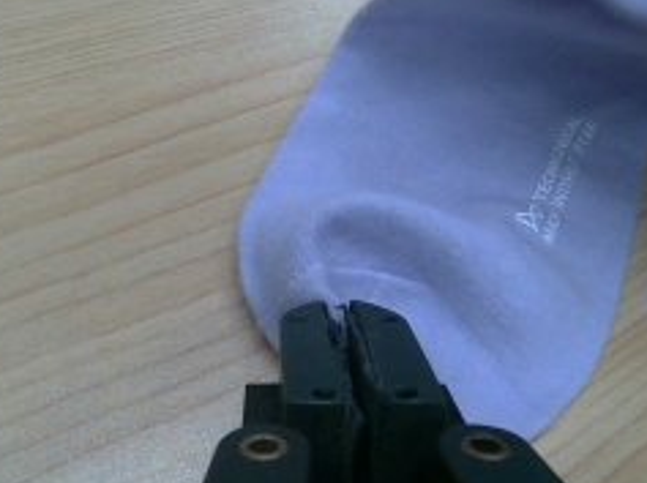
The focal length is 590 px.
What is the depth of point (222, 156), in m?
0.140
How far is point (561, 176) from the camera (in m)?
0.128
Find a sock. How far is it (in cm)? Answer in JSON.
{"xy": [443, 206], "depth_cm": 12.1}
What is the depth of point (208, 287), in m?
0.125
